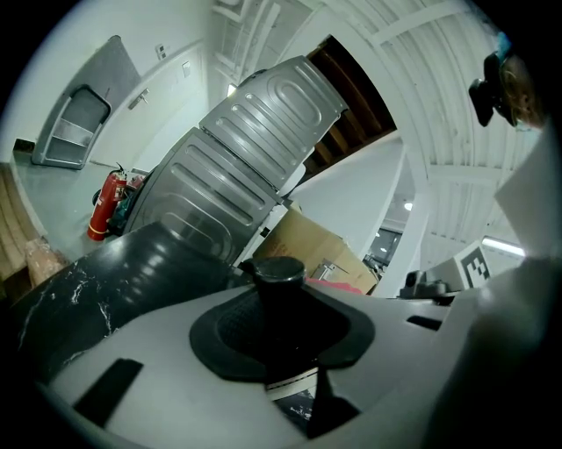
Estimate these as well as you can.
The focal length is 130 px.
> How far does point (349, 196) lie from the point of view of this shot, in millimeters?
1373 millimeters
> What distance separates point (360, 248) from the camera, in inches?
37.7 inches
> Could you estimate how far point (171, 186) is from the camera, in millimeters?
433 millimeters
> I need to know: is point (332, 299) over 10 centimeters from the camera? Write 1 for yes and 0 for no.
0
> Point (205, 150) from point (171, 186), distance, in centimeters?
20.0 centimeters
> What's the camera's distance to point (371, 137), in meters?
1.366 meters
